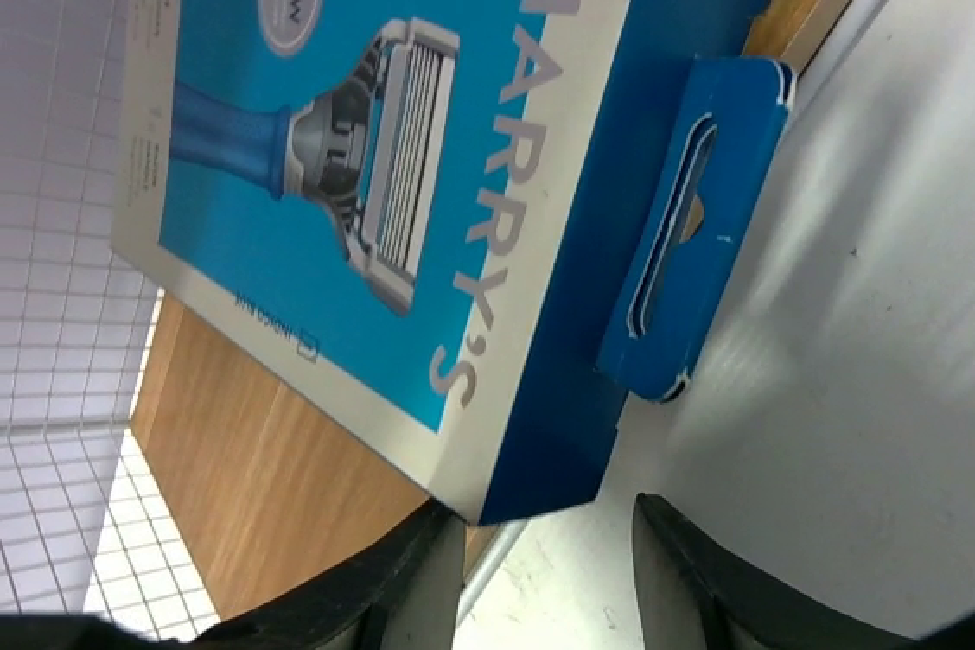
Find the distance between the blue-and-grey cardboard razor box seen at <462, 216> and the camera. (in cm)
11.5 centimeters

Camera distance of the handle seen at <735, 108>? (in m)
0.098 meters

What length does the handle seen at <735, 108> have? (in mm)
51 millimeters

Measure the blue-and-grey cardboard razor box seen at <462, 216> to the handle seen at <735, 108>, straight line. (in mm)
46 millimeters

